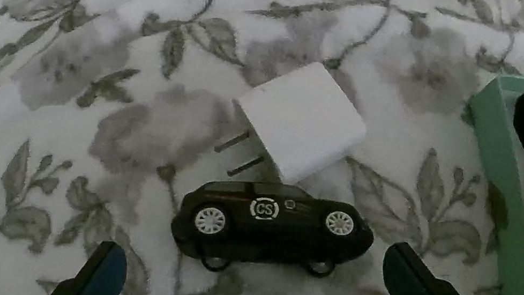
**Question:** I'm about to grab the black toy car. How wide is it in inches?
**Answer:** about 1.1 inches

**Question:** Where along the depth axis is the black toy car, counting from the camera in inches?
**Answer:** about 4.2 inches

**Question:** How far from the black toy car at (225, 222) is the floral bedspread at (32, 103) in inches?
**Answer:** about 5.3 inches

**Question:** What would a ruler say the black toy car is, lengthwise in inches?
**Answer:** about 2.8 inches

